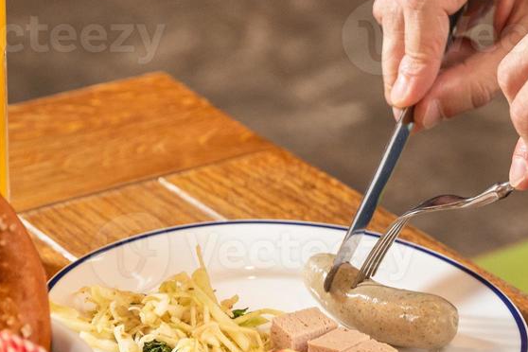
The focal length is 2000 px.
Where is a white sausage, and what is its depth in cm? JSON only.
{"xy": [382, 308], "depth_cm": 104.6}
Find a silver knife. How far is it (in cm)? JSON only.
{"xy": [381, 172], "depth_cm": 111.8}
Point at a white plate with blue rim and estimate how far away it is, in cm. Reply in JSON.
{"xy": [284, 289], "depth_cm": 110.9}
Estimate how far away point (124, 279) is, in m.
1.094
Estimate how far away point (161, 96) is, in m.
1.349
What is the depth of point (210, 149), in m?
1.275
